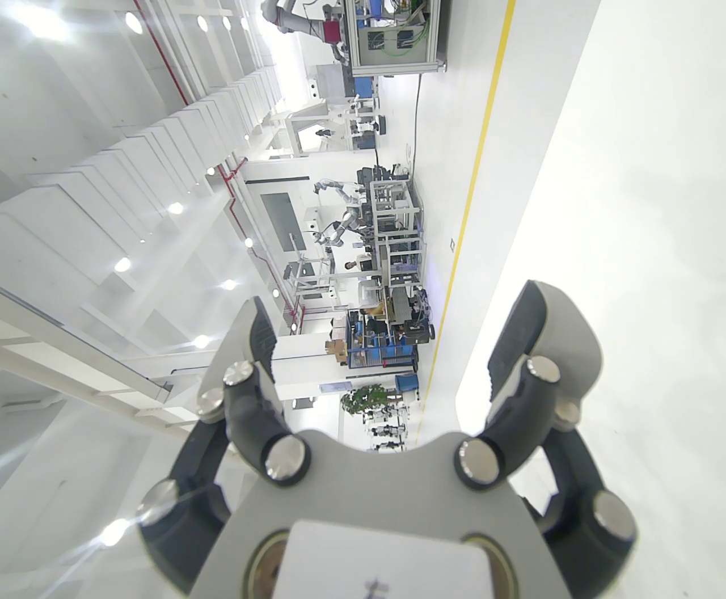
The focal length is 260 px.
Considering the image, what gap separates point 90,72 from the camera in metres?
3.538

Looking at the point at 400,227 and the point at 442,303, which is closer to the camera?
the point at 442,303

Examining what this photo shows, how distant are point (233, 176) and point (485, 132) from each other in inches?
237.82

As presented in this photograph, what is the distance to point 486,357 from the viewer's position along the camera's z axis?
554mm

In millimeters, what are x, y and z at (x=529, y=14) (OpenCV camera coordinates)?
(724, -1332, 1262)

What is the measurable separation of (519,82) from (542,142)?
0.419m

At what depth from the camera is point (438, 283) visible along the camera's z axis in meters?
3.603

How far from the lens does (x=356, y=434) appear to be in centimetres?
666.7

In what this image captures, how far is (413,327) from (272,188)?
5030 mm

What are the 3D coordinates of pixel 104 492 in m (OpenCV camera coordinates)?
(-4.019, 3.045, 3.580)

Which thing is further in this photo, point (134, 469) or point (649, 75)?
point (134, 469)

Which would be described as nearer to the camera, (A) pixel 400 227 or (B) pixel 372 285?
(A) pixel 400 227

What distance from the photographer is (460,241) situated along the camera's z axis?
2.585 meters

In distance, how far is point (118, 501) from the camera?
12.188ft

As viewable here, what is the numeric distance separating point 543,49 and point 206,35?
6.704 meters

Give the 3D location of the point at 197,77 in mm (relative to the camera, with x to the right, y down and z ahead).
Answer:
(-3523, -3797, 4740)

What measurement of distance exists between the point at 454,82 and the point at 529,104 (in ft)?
4.180

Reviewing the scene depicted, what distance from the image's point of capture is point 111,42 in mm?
3715

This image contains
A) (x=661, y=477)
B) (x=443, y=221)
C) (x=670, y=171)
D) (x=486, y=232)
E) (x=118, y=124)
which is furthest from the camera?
(x=118, y=124)

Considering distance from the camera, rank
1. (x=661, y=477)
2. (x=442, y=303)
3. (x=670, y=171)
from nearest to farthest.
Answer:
(x=670, y=171), (x=661, y=477), (x=442, y=303)

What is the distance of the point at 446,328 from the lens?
11.408 ft

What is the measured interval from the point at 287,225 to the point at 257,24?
4.341m

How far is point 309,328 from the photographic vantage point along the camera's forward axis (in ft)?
22.674
